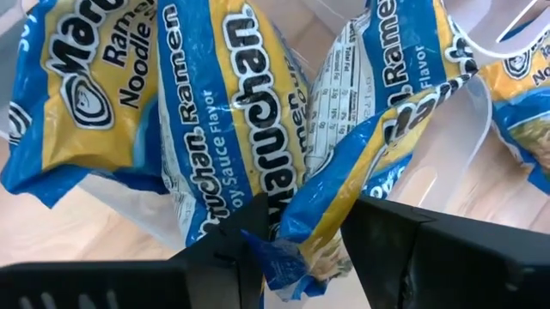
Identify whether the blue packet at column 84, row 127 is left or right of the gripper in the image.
Should be left.

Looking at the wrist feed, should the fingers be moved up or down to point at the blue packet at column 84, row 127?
Go up.

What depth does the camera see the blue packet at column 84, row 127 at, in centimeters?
Roughly 9.1 cm.

